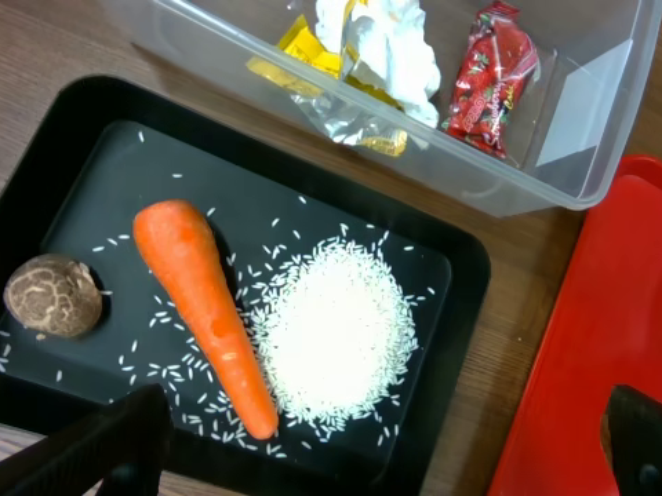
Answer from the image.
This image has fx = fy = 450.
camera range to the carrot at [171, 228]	24.4cm
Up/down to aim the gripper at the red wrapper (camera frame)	up
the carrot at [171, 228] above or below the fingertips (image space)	above
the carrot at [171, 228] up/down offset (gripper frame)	2.5cm down
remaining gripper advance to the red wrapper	27.7cm
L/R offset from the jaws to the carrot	11.9cm to the left
